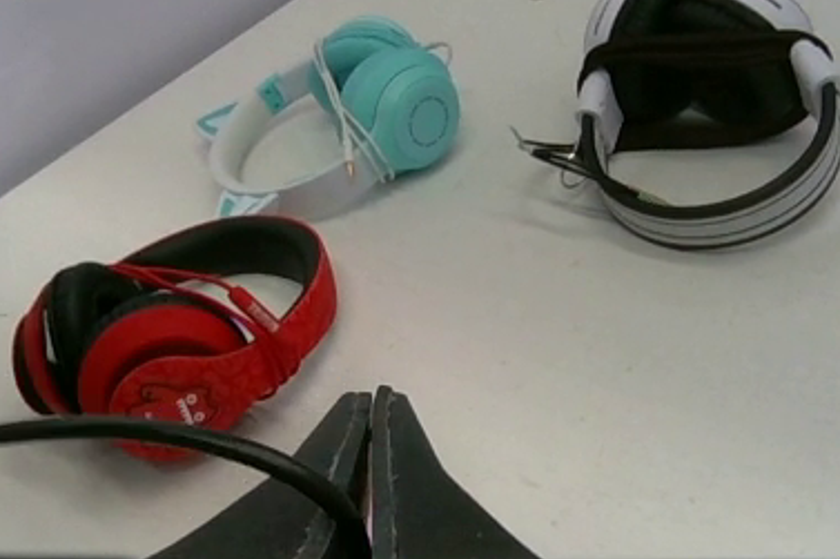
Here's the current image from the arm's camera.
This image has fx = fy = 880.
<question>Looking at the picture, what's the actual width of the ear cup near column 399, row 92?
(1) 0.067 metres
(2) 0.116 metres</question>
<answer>1</answer>
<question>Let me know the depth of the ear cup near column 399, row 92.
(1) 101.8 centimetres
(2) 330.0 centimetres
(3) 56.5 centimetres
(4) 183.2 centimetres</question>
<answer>3</answer>
